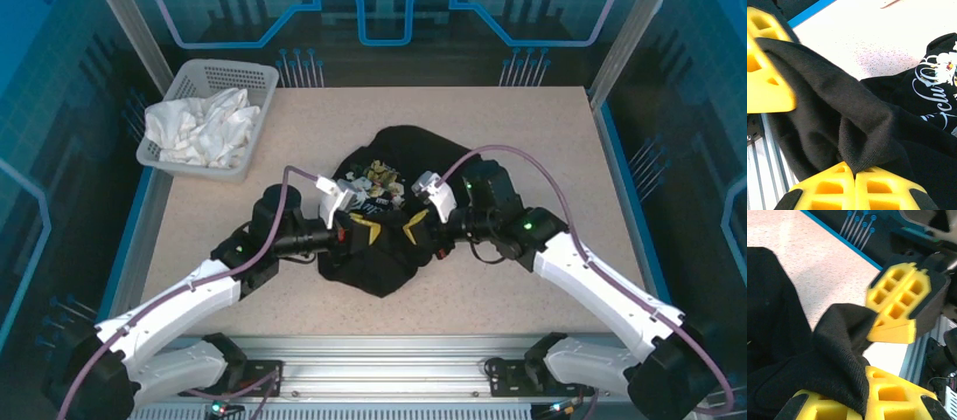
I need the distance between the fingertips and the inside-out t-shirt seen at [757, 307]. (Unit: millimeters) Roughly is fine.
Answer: Distance is 271 millimeters.
